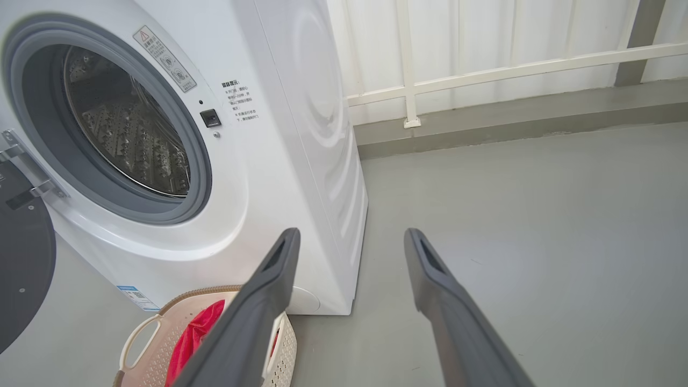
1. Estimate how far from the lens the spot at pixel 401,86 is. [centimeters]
118.7 cm.
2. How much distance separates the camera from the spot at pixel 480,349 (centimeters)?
6.1 cm.
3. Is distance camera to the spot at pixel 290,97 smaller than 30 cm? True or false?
False.
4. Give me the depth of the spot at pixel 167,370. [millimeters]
531 mm.
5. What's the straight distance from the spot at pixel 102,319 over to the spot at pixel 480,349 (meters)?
1.122 m.
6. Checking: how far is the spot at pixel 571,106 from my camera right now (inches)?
40.7 in.
